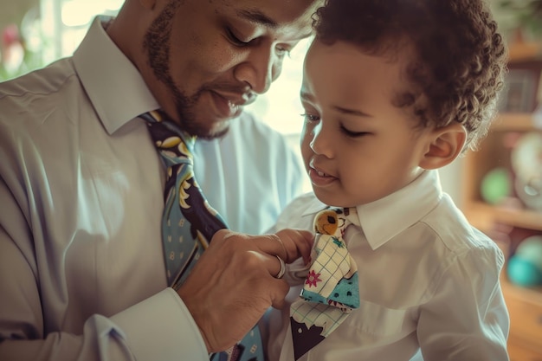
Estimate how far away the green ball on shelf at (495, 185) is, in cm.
266.2
